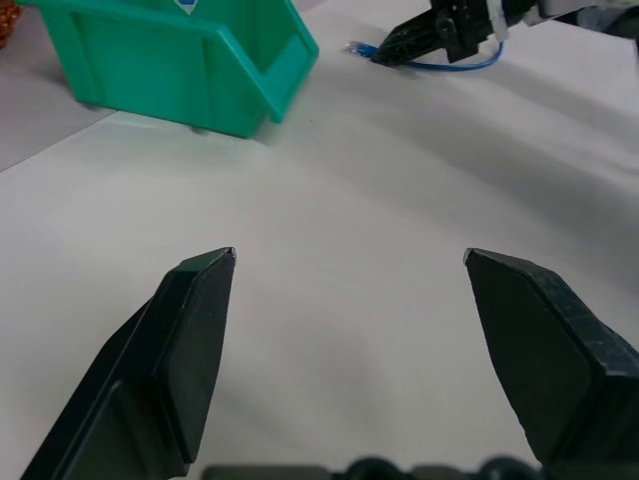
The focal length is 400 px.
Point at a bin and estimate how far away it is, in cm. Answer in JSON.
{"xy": [218, 65], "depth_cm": 23.2}
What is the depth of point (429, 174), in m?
0.273
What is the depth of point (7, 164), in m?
0.231
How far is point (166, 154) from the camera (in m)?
0.254
